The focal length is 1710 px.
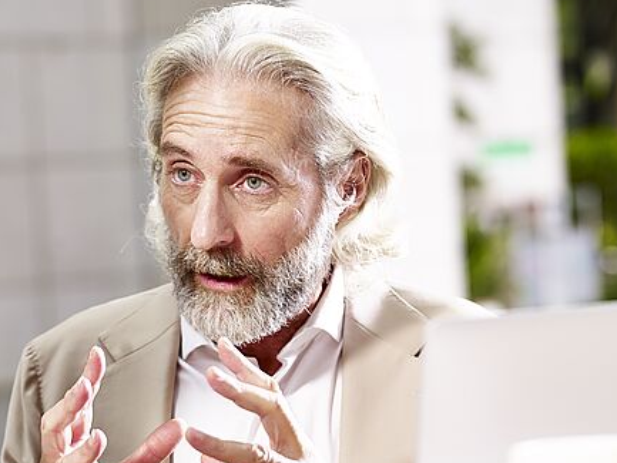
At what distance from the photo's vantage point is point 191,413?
2247 mm

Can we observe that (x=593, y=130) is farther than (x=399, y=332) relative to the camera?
Yes

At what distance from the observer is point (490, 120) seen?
38.0ft

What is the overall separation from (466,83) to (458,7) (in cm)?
52

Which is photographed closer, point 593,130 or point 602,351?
point 602,351

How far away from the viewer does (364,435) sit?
2.16 metres

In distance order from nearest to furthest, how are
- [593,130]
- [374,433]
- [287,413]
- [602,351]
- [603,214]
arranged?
[602,351] → [287,413] → [374,433] → [603,214] → [593,130]

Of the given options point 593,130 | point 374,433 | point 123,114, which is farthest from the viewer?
point 593,130

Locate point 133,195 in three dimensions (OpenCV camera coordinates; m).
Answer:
(-0.99, -0.20, 9.60)

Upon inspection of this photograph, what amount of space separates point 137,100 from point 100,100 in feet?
23.9

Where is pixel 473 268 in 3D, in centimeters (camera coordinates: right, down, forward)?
(105, 23, 1091)

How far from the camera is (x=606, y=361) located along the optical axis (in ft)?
4.12

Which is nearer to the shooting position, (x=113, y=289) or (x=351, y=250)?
(x=351, y=250)

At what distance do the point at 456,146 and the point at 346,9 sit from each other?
13.0ft

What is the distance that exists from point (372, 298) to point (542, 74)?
9.79 m

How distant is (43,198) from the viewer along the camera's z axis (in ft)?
31.8

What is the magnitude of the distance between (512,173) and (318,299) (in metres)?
9.23

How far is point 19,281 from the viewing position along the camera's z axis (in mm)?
9737

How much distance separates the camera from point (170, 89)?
7.56ft

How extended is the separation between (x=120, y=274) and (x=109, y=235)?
23 cm

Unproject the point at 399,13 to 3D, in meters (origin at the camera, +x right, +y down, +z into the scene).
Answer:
(0.42, -1.00, 7.86)

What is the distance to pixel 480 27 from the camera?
11.7 m

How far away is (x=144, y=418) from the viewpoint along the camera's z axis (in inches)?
86.2
